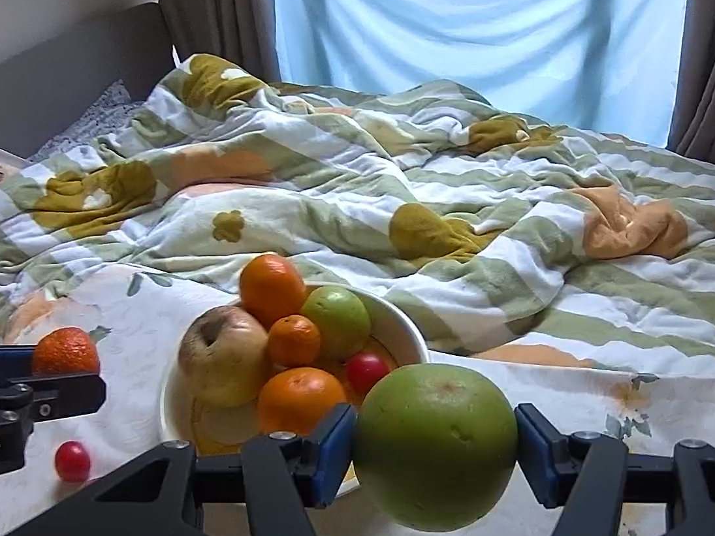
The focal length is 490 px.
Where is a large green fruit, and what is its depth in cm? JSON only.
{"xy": [436, 447], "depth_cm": 11.2}
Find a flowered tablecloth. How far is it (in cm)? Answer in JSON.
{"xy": [143, 313], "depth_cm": 41.2}
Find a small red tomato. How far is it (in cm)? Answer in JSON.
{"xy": [74, 461], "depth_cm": 26.7}
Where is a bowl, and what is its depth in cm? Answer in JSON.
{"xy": [405, 320], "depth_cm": 35.3}
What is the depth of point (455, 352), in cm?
59.3
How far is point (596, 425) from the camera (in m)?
0.323
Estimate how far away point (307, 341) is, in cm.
30.8
